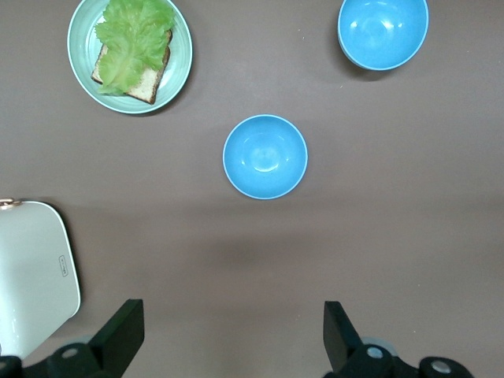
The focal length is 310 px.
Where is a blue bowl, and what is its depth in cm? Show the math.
Location: (264, 153)
Opposite edges: (246, 194), (284, 118)
Span in pixels = √((284 − 246)² + (194 − 118)²) = 85 px
Actual span ≈ 13.9 cm
Distance = focal length × actual span / span in pixels = 310 × 13.9 / 85 = 50.7 cm
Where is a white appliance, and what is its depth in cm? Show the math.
Location: (39, 283)
Opposite edges: (40, 202), (40, 344)
Span in pixels = 344 − 202 = 142 px
Actual span ≈ 23.2 cm
Distance = focal length × actual span / span in pixels = 310 × 23.2 / 142 = 50.6 cm
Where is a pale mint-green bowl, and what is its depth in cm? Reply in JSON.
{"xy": [83, 43], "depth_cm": 49.7}
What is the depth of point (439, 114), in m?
0.520
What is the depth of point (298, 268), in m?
0.570
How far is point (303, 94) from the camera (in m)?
0.518
